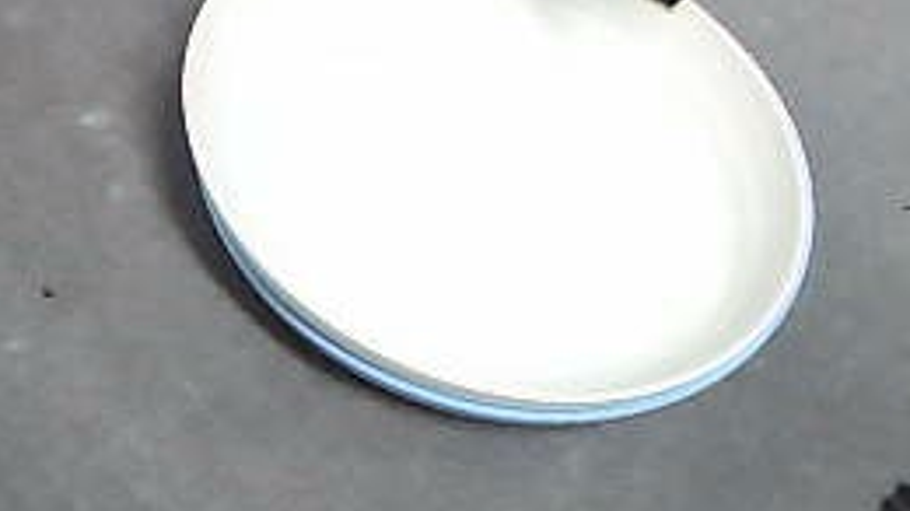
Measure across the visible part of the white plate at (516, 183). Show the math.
Real span ≈ 20.2 cm
Opposite edges: (191, 42), (795, 284)
Span in pixels = sqrt((795 - 191)^2 + (284 - 42)^2) = 651 px
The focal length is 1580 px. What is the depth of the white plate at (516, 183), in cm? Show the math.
Distance = focal length * real span / span in pixels = 1580 * 20.2 / 651 = 49.0 cm
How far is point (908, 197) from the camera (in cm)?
54.9
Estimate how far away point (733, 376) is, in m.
0.497
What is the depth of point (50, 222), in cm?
49.5
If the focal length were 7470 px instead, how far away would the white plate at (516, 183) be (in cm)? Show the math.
Distance = focal length * real span / span in pixels = 7470 * 20.2 / 651 = 231.8 cm
